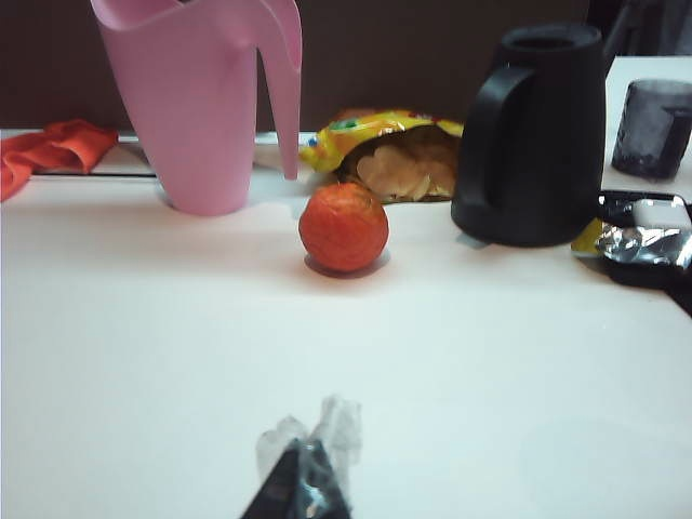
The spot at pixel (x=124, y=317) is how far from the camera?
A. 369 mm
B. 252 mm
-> A
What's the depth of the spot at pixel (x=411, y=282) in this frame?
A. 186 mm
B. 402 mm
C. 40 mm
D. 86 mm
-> B
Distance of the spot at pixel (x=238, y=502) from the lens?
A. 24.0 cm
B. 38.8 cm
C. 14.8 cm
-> A
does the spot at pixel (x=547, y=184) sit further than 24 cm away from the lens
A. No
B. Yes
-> B
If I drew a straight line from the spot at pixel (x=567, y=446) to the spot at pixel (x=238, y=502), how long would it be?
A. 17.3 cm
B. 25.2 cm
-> A
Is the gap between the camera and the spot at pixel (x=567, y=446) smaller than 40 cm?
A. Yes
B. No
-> A
